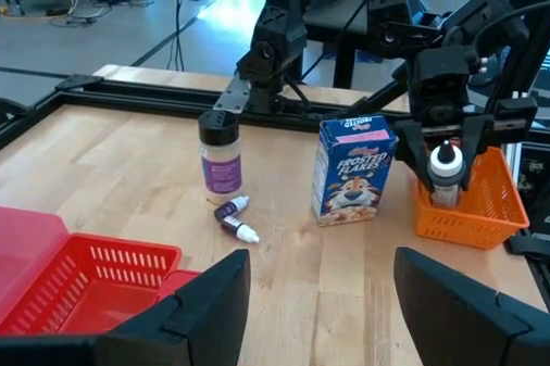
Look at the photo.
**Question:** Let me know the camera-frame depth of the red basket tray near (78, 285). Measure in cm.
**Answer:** approximately 33.6 centimeters

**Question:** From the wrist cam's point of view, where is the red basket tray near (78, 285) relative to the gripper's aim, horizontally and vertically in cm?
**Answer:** 21.1 centimeters left, 13.7 centimeters down

